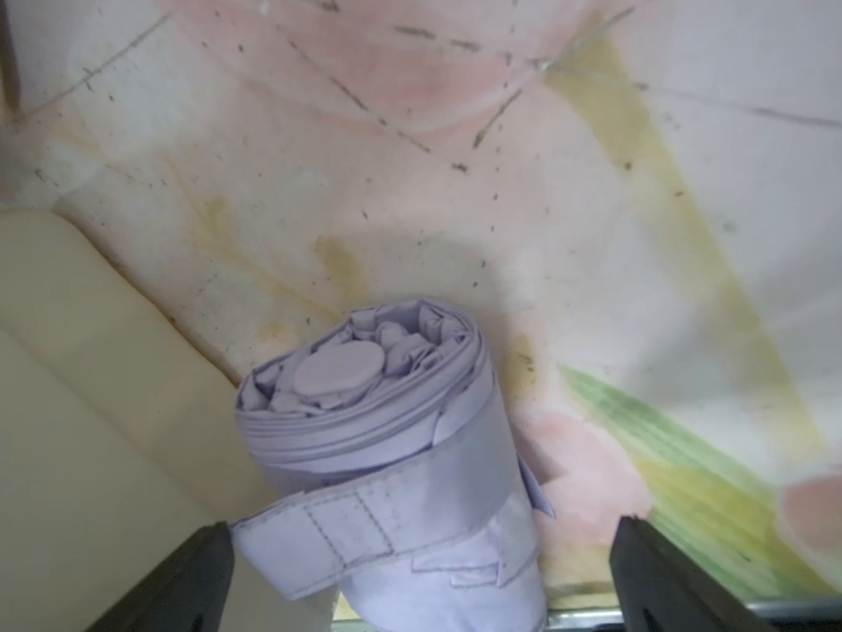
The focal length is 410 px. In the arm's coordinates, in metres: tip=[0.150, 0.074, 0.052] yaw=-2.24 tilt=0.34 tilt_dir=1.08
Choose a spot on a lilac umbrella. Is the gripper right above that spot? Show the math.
Lilac umbrella: pixel (394, 460)
Where the gripper would land: (427, 524)
Error right in the image: about -0.008 m
Error up in the image: about 0.017 m
Image right, in the arm's axes = (cos(yaw), sin(yaw)) = (cos(-2.24), sin(-2.24)) = (-0.620, -0.784)
Image up, in the arm's axes = (-sin(yaw), cos(yaw)) = (0.784, -0.620)
Move = error right * image right + error up * image up = -0.008 * (-0.620, -0.784) + 0.017 * (0.784, -0.620) = (0.018, -0.004) m
New position = tip + move = (0.150, 0.074) + (0.018, -0.004) = (0.168, 0.070) m
Length of the move = sqrt(0.018^2 + (-0.004)^2) = 0.018 m
Lined up (within 0.02 m)? 0.018 < 0.02, so yes
